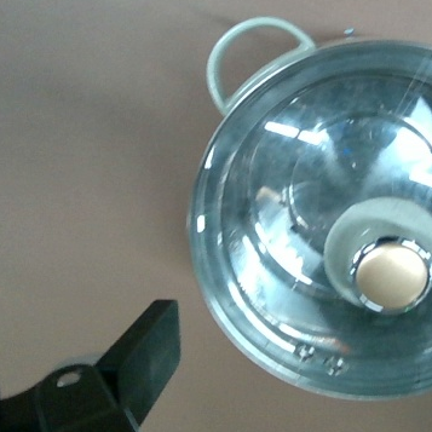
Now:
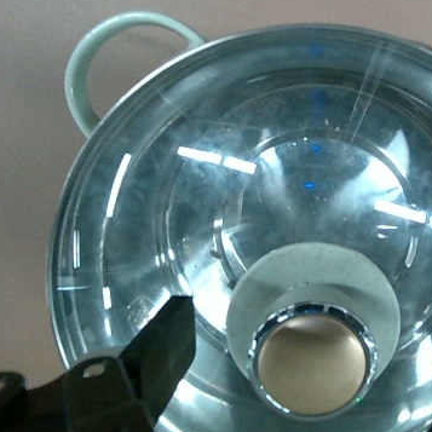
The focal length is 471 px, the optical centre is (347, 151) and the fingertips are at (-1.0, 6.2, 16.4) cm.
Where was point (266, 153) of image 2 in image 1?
[331, 127]
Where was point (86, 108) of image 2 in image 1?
[220, 90]
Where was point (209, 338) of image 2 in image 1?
[279, 271]
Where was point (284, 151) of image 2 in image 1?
[344, 127]
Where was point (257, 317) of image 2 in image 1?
[348, 245]
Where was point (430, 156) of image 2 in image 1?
out of view
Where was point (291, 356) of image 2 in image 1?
[377, 270]
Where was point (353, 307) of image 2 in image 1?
[418, 241]
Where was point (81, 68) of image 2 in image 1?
[219, 60]
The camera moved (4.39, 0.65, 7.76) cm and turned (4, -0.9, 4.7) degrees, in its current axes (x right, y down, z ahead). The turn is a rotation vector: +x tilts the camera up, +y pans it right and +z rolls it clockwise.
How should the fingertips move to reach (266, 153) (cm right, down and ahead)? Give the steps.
Same point in image 1: (331, 127)
Lens distortion: small
Without the rotation = (331, 127) rotated by (-4, 0.9, -4.7) degrees = (338, 161)
Shift in x = 338 − 266 = 72 px
Pixels from centre = 338 − 347 = -9 px
Depth = (focal length × move right − pixels from centre × move ahead) / shift = (471 × 4.39 − (-9) × 7.76) / 72 = (2067.69 − (-69.84)) / 72 = 2137.53 / 72 = 29.7 cm
Right of the camera = (x − centre x) × depth / focal length = (266 − 347) × 29.7 / 471 = -5.1 cm
Down from the camera = (y − centre y) × depth / focal length = (153 − 151) × 29.7 / 471 = 0.1 cm
Offset = (right, down, depth) − fingertips = (-5.1, 0.1, 29.7) − (-1.0, 6.2, 16.4) = (-4.1, -6.1, 13.3) cm
Between the fingers? no
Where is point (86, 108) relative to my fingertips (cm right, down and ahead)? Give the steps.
Same point in image 1: (220, 90)
Lens distortion: small
Without the rotation = (220, 90) rotated by (-4, 0.9, -4.7) degrees = (225, 134)
Shift in x = 225 − 86 = 139 px
Pixels from centre = 225 − 347 = -122 px
Depth = (focal length × move right − pixels from centre × move ahead) / shift = (471 × 4.39 − (-122) × 7.76) / 139 = (2067.69 − (-946.72)) / 139 = 3014.41 / 139 = 21.7 cm
Right of the camera ≈ -12.2 cm
Down from the camera ≈ -2.0 cm
Offset = (right, down, depth) − fingertips = (-12.2, -2.0, 21.7) − (-1.0, 6.2, 16.4) = (-11.2, -8.2, 5.3) cm
Between the fingers? no
